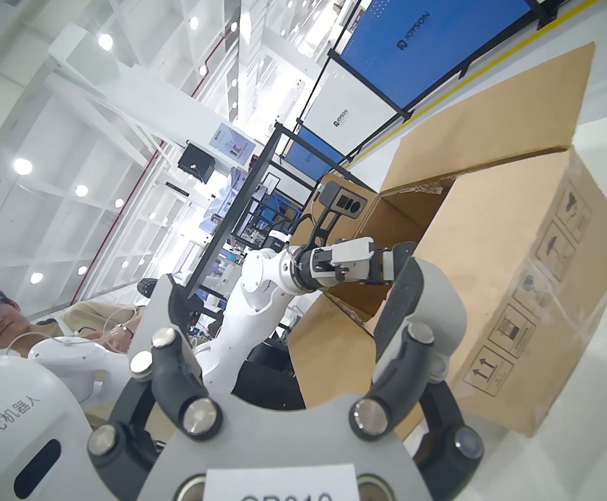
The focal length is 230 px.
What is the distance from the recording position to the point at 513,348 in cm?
18.2

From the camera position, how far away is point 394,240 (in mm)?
486

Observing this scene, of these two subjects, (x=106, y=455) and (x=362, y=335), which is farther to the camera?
(x=362, y=335)

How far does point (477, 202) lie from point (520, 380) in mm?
174

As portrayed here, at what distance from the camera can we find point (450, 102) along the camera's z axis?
1967 millimetres

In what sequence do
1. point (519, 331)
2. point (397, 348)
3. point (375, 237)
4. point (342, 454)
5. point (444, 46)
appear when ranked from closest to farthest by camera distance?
point (342, 454) → point (397, 348) → point (519, 331) → point (375, 237) → point (444, 46)

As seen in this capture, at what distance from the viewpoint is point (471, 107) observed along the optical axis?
0.29 metres

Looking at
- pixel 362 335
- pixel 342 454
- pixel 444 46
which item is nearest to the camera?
pixel 342 454

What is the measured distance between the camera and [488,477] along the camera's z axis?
22.4cm

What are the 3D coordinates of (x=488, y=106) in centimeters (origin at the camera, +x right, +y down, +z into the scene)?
(24.1, -18.1, 26.6)

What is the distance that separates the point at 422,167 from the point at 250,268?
32.9cm

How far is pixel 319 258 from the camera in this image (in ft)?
0.91

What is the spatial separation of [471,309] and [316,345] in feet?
0.76

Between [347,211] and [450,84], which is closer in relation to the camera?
[347,211]

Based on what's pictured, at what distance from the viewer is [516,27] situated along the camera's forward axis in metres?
1.42

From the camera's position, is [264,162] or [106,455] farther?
[264,162]

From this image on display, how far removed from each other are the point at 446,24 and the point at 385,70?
28.86 inches

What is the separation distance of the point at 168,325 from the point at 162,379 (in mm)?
23

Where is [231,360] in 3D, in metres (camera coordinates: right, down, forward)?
(-0.122, 0.203, 0.420)

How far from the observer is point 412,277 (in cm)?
8.9

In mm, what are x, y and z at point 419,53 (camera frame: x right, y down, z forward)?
(1162, -1869, 2002)

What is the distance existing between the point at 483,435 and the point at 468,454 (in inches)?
12.06

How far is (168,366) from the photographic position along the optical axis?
0.07 metres
